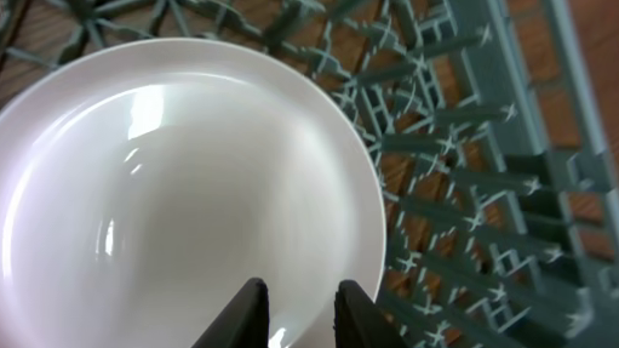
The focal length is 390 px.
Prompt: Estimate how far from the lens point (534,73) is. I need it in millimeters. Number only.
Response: 286

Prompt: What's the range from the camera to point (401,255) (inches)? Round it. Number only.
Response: 12

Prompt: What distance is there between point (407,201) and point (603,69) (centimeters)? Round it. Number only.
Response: 28

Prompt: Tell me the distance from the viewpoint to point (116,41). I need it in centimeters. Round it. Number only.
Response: 24

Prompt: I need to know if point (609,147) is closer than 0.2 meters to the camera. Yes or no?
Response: No

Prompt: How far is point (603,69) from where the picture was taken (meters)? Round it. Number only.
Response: 0.40

